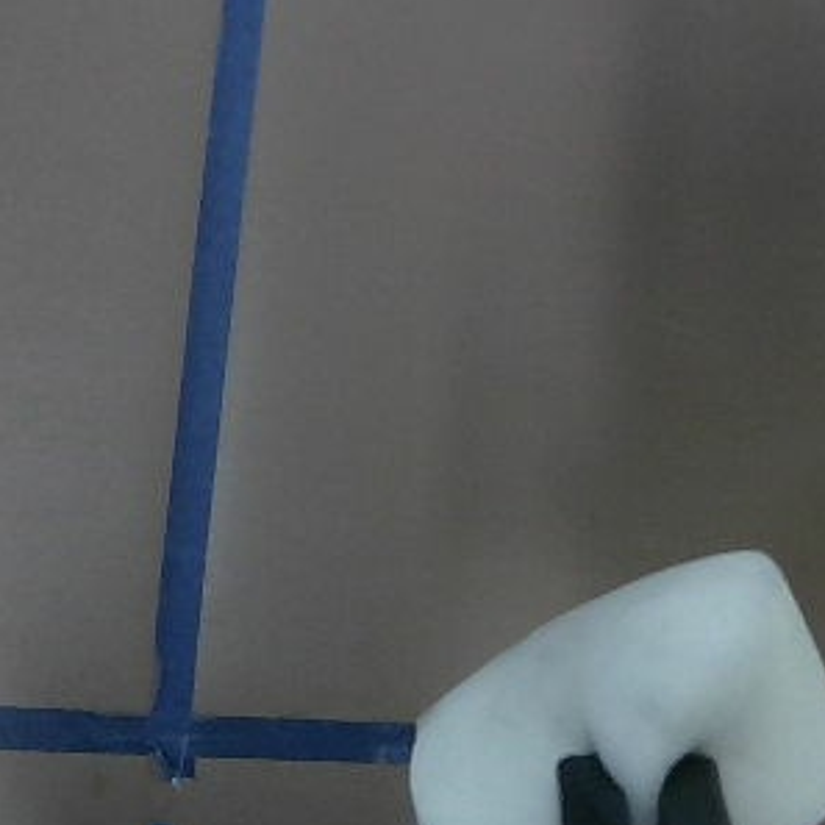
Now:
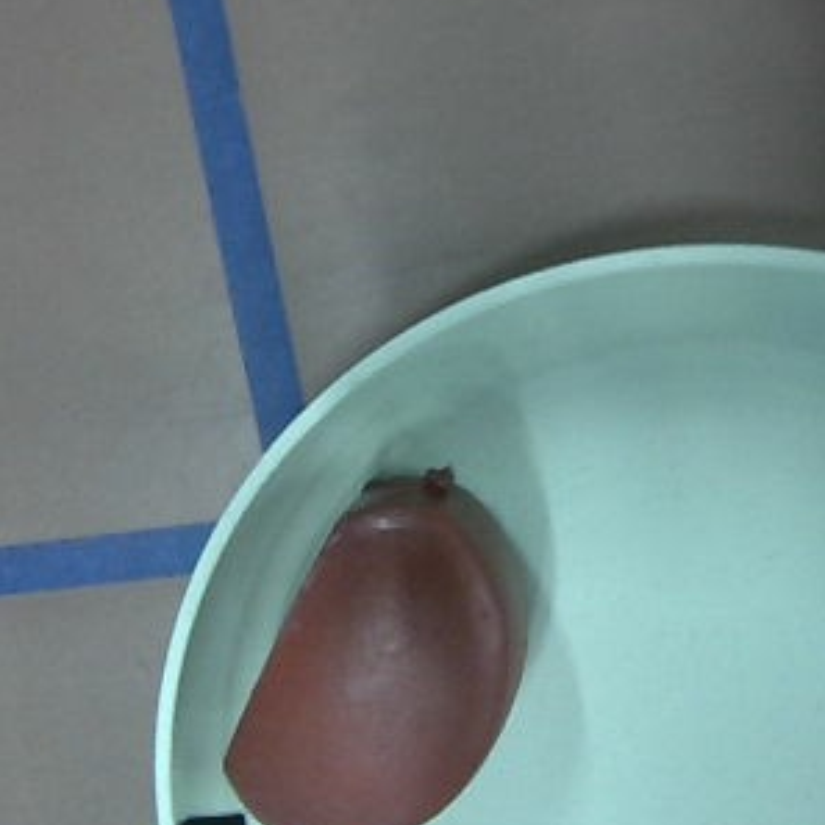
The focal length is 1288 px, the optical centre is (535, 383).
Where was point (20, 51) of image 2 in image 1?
out of view
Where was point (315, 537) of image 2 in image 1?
out of view
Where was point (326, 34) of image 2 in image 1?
out of view
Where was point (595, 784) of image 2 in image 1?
out of view
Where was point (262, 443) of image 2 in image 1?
out of view
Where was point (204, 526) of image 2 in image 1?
out of view
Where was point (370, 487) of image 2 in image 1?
out of view
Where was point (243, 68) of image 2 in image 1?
out of view
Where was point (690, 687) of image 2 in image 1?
out of view
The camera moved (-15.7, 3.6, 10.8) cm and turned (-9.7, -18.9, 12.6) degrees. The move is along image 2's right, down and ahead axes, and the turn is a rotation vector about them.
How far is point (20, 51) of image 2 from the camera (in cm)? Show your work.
Match in image 1: out of view, so can't triangulate
Estimated depth ≈ 23.5 cm
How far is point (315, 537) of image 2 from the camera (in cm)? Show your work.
Match in image 1: out of view, so can't triangulate
Estimated depth ≈ 22.9 cm
